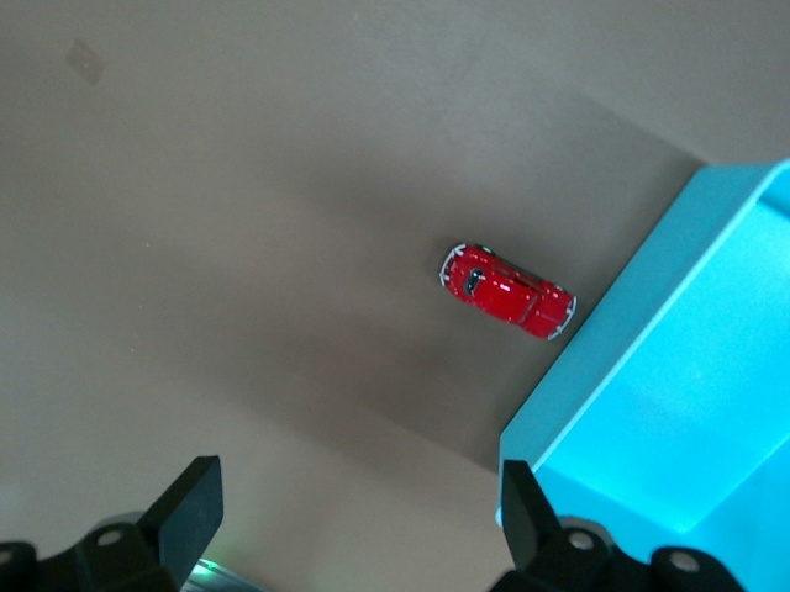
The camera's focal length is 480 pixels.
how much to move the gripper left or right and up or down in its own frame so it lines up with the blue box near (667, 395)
Move the gripper 25.8 centimeters right and 6.0 centimeters down.
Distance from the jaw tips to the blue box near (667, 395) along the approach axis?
Close to 26.1 centimeters.
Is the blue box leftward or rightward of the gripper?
For the blue box, it's right.
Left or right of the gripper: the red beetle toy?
My answer: right.
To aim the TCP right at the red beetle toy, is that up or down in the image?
The answer is up.
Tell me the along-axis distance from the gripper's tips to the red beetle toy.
21.8 centimeters more.
